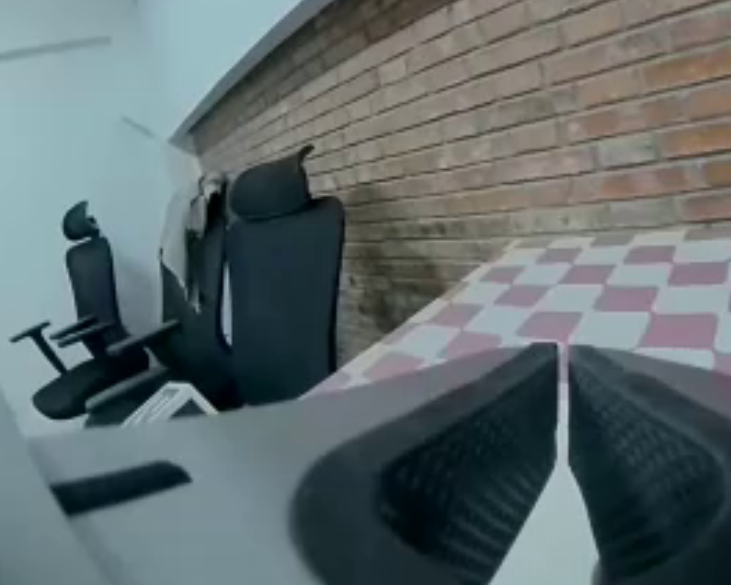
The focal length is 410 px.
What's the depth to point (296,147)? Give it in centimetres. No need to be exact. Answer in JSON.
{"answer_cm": 150}
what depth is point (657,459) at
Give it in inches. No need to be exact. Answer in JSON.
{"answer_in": 3}
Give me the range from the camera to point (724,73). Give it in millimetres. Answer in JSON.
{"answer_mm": 378}
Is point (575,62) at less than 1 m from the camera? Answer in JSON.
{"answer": true}
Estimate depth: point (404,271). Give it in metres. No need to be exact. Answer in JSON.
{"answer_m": 1.28}
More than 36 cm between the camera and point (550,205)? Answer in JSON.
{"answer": true}
